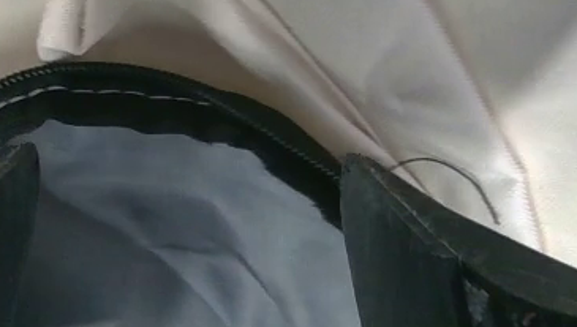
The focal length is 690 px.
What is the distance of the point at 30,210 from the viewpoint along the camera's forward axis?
0.468 feet

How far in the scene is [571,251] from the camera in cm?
18.2

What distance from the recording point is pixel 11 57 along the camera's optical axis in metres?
0.196

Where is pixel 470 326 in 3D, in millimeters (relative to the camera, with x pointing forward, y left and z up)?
(85, -21, -19)

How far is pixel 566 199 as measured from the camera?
0.178 meters

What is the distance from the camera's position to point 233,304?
206 mm

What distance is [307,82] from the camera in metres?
0.167

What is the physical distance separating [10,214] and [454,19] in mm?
105

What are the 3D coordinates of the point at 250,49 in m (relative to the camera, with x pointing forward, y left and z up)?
(0.163, 0.009, 0.028)

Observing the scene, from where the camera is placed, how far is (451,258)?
9.1cm

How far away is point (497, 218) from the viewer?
18.1cm

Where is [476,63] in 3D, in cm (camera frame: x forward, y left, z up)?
(16.5, -4.3, 2.4)

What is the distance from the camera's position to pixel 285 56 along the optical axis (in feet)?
0.541
